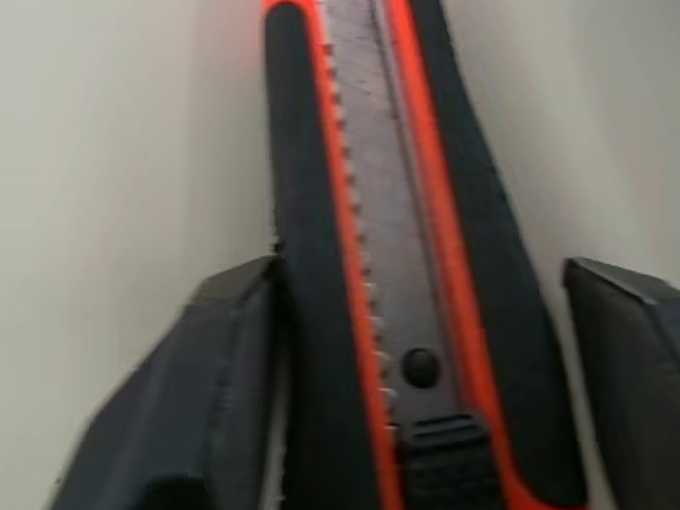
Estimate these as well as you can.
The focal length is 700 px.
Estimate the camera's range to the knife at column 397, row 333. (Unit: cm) Close to 9.2cm.
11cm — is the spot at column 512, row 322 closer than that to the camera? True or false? True.
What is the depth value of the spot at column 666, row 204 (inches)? Roughly 4.2in from the viewpoint.
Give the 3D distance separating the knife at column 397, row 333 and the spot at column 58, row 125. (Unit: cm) The distance is about 6.3cm.
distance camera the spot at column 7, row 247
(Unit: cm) About 10.4cm.
